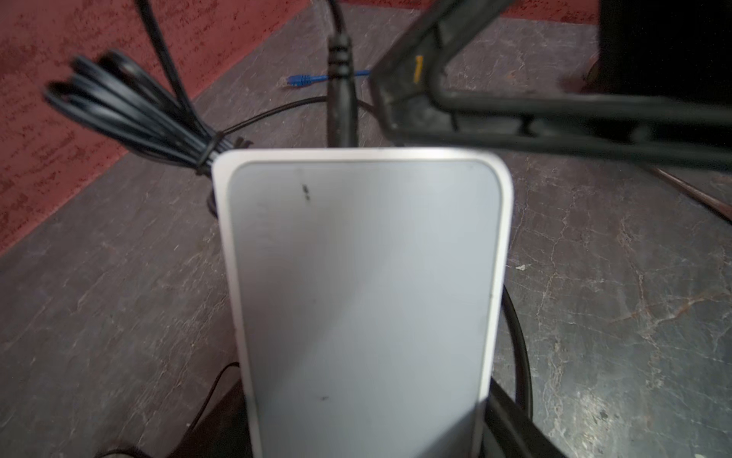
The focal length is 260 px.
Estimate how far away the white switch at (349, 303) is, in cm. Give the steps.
Actual size ≈ 6.9 cm
Endpoints: (230, 303), (500, 303)
Size in the image = 500 - 230 = 270 px
Distance from the camera = focal length × actual size / size in the image = 260 × 6.9 / 270 = 6.6 cm
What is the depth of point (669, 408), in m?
0.15
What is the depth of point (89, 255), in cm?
29.0
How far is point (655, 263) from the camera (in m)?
0.20
